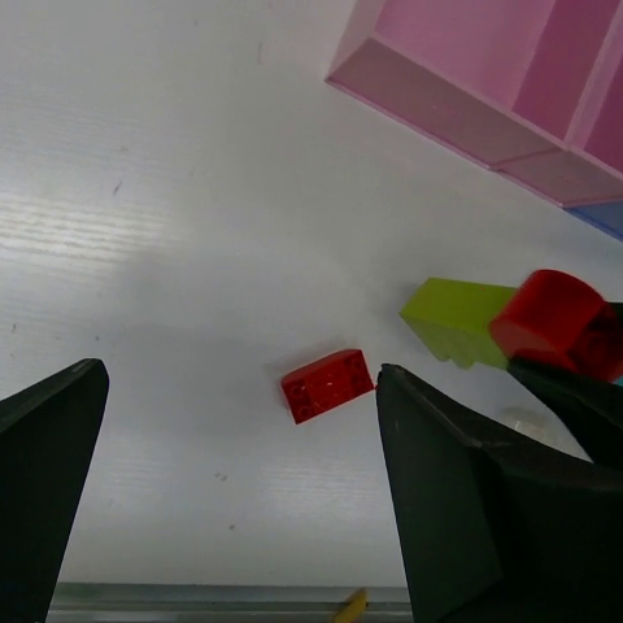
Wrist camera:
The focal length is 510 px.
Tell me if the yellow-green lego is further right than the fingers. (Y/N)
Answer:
Y
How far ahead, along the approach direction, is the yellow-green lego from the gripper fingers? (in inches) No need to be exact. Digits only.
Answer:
4
